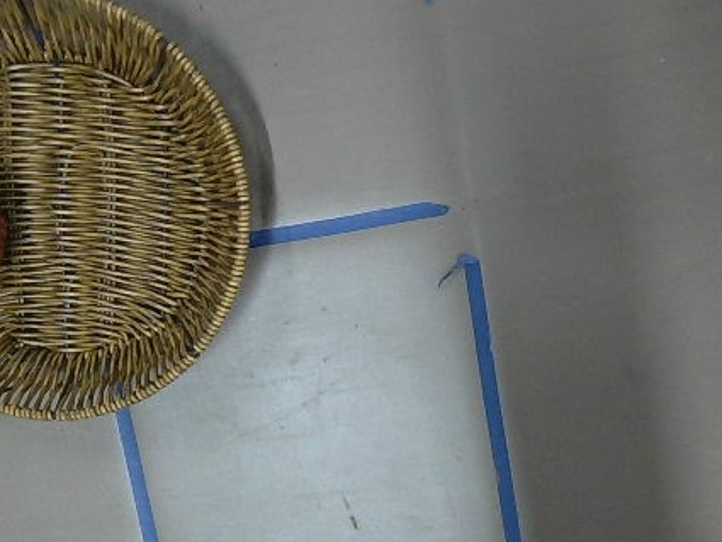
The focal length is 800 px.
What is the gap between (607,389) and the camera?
1.569 feet

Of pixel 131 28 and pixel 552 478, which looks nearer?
pixel 131 28

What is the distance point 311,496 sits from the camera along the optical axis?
50.2 centimetres

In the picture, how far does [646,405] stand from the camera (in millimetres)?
477

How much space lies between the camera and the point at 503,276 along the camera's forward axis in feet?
1.56

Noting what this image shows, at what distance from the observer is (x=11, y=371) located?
1.603ft

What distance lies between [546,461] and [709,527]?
11.1 centimetres

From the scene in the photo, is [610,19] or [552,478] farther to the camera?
[552,478]

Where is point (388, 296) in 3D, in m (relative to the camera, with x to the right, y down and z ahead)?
(0.017, 0.016, 0.485)

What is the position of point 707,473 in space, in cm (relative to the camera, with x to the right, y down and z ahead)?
(21.5, 12.5, 47.8)

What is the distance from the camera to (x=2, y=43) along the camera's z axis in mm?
471

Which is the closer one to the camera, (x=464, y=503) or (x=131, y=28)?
(x=131, y=28)

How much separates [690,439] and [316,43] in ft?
1.08

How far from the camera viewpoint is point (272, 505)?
506mm

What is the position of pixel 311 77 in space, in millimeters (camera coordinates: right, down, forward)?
(-29, -114, 476)

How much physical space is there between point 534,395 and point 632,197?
0.13m

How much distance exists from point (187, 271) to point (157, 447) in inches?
4.66

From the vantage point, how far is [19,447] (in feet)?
1.70

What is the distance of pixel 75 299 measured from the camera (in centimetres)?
49.4

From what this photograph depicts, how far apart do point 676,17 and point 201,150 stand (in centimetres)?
28.4

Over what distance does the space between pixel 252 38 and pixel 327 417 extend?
23.3 cm
